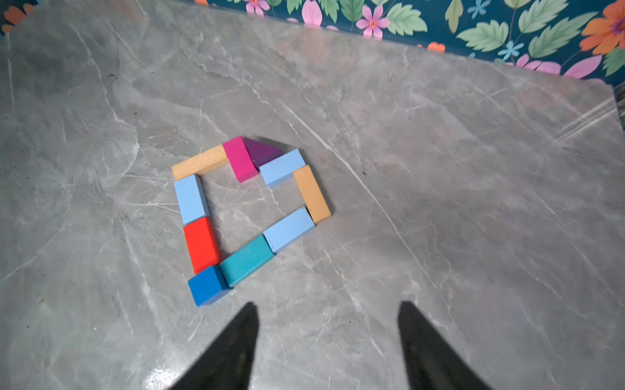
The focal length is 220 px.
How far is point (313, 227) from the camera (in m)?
0.289
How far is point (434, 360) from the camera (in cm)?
6.6
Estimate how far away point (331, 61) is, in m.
0.401
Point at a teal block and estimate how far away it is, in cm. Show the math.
Position in the image: (237, 267)
Opposite edges: (239, 250), (253, 271)
Apparent size = sqrt((253 - 239)^2 + (271 - 250)^2) = 25 px
Real size ≈ 3.1 cm
Depth = focal length * real size / apparent size = 220 * 3.1 / 25 = 27.3 cm
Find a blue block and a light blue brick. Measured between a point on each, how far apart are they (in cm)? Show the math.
Blue block: pixel (296, 225), depth ≈ 28.3 cm
Light blue brick: pixel (189, 191), depth ≈ 30.0 cm
Offset in the image plane ≈ 15.3 cm
Depth offset = 30.0 - 28.3 = 1.7 cm
Total distance = sqrt(offset in the image plane^2 + depth offset^2) = sqrt(15.3^2 + 1.7^2) = 15.4 cm
